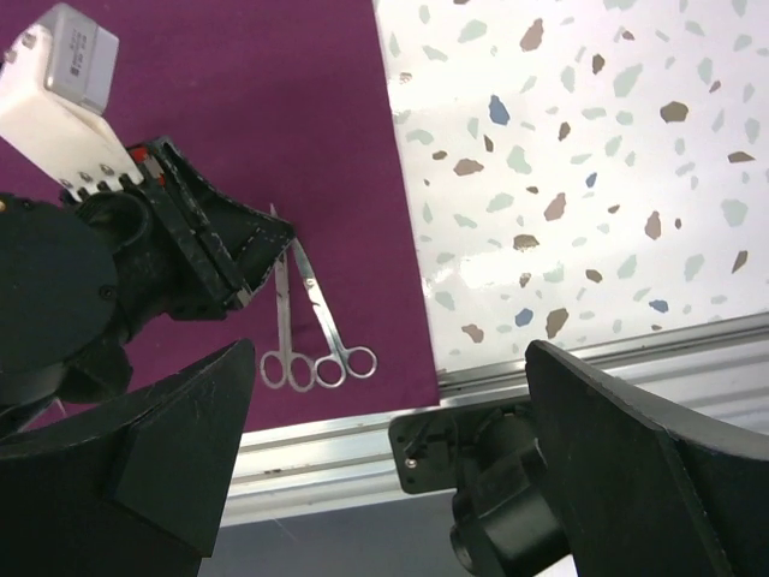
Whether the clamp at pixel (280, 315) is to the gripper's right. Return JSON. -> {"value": false}
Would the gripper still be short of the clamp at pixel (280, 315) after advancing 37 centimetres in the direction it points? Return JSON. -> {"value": false}
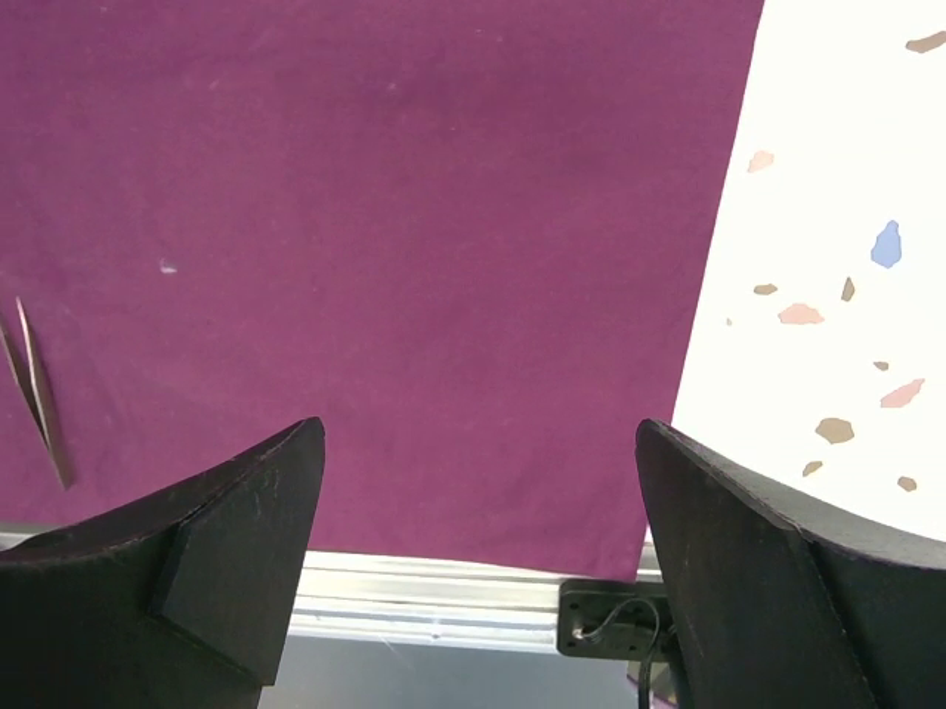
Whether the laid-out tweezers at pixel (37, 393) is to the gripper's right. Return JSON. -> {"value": false}
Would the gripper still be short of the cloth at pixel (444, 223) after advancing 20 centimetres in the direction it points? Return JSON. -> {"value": false}
